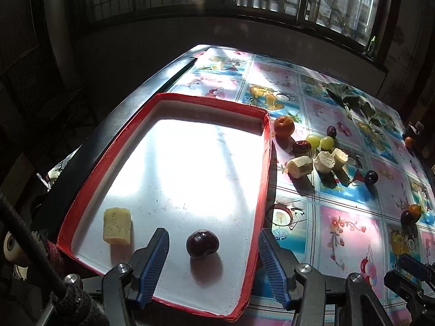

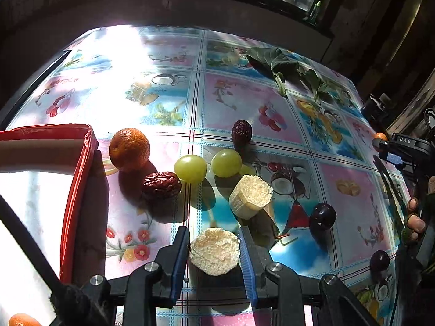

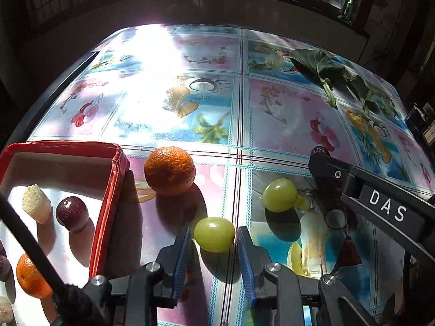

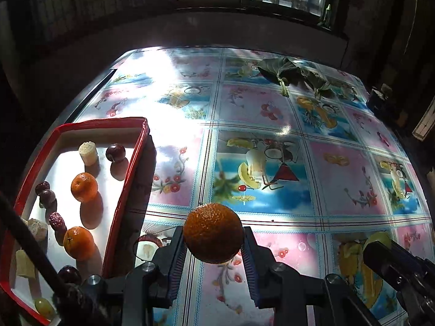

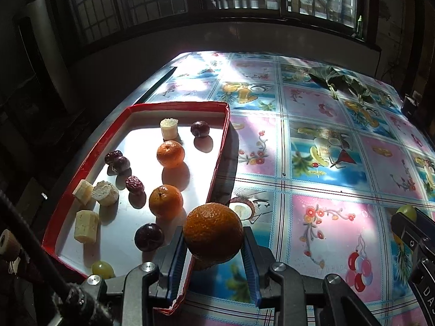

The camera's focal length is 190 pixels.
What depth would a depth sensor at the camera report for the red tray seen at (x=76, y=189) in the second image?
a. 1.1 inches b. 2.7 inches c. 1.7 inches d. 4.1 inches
d
